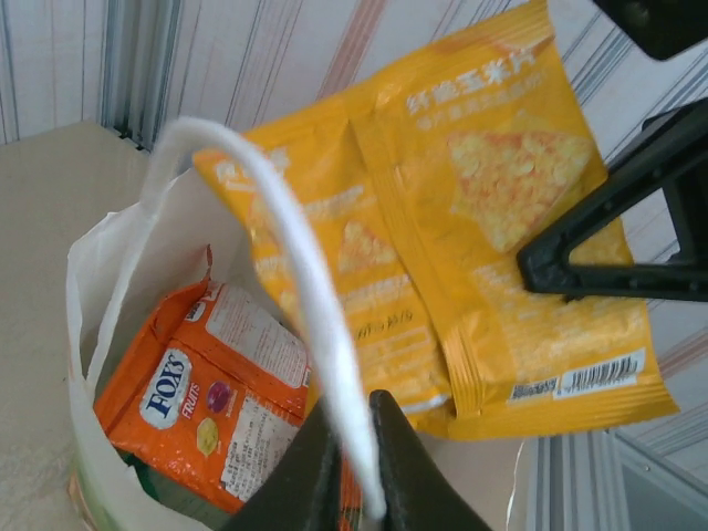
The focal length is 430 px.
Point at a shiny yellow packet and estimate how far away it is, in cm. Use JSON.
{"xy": [434, 166], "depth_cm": 15.0}
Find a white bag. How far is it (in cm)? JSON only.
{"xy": [170, 240], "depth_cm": 20.4}
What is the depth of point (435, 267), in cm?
14.3
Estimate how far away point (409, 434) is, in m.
0.072
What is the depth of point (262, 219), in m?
0.146
